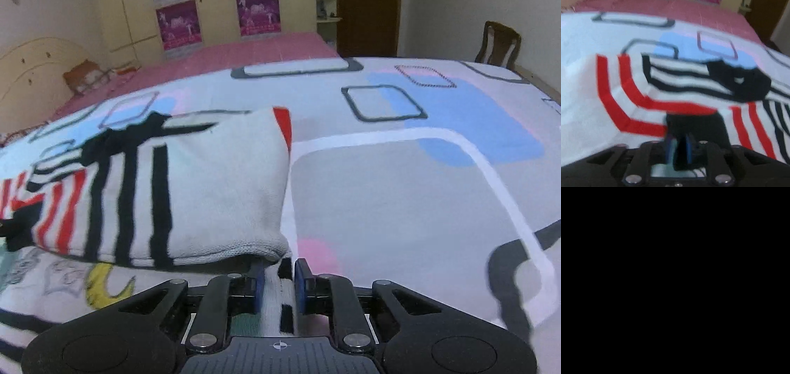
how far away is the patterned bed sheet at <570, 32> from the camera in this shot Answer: ~0.288 m.
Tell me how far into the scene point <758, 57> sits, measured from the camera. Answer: ~0.371 m.
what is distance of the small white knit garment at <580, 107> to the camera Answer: ~0.154 m.
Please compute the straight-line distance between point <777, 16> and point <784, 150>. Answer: ~3.323 m.
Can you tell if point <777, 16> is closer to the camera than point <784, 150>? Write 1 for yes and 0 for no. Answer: 0
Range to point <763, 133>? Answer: ~0.183 m.
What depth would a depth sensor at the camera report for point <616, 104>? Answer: ~0.175 m.
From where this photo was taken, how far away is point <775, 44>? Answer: ~2.670 m.
